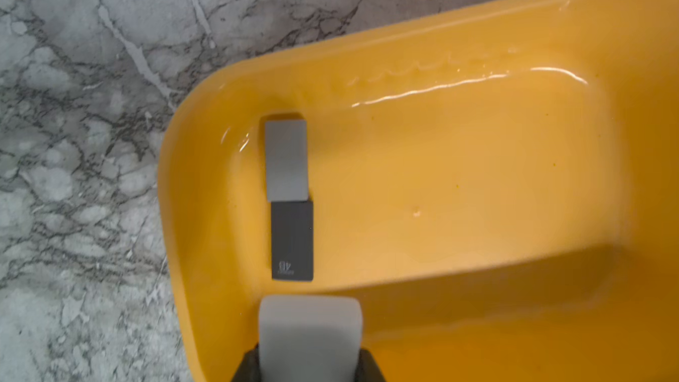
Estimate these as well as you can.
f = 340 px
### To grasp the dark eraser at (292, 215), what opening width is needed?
0.024 m

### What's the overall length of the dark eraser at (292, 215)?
0.043 m

